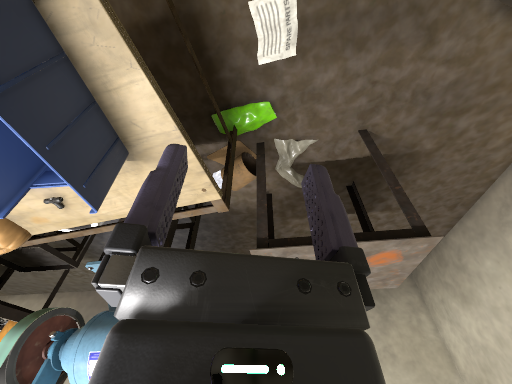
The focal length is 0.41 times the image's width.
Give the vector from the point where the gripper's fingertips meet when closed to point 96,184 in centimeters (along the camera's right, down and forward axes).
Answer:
(-20.9, 0.5, 16.7)

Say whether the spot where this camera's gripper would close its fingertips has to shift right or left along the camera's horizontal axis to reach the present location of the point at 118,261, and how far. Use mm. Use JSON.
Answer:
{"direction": "left", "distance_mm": 39}

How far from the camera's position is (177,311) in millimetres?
57

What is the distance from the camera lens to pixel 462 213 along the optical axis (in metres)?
1.168

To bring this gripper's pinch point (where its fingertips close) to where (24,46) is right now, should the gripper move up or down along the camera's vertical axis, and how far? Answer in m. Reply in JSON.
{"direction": "up", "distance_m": 0.128}

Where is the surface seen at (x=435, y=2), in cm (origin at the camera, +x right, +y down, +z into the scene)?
(43.6, -46.0, 53.8)

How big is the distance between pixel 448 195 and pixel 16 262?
2152 millimetres

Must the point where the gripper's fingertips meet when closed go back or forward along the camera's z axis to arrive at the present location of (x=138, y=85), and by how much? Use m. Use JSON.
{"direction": "forward", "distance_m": 0.166}

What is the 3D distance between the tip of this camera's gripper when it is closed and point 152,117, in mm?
267

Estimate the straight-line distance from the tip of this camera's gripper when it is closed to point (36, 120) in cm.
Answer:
24.4

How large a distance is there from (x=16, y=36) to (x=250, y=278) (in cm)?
32.1

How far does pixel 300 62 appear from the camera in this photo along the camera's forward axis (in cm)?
63.6

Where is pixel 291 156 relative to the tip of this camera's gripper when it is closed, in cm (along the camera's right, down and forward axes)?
(14.4, -12.4, 74.1)

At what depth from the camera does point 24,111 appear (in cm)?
21.3

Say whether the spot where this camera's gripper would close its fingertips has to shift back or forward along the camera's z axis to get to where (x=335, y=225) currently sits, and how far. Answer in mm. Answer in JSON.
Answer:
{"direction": "back", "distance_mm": 31}

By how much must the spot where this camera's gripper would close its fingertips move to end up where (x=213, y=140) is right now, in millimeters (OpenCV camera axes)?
(-155, -178, 703)

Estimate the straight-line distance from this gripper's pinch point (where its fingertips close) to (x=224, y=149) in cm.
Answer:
75.3

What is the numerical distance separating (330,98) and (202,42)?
0.414 metres

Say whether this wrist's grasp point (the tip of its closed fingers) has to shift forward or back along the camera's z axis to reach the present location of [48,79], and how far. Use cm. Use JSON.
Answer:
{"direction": "forward", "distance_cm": 11.1}

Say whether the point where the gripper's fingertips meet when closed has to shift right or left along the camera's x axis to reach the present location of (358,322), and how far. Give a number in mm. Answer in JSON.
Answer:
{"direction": "right", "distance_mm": 33}
